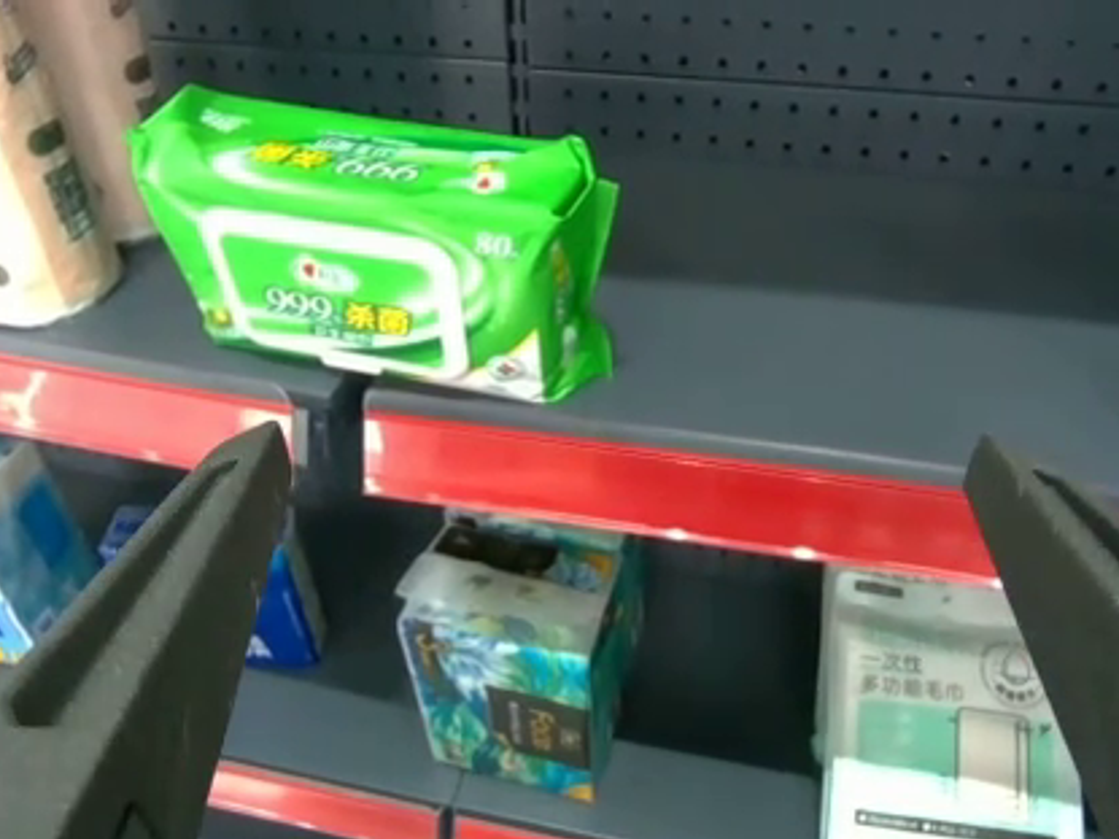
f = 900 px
Q: distance from camera to the green wipes pack?
A: It's about 0.349 m away.
Q: How long is the green wipes pack at its longest point?
A: 0.190 m or so.
Q: Planning a pinch grasp on the green wipes pack: how wide is it?
A: About 0.108 m across.
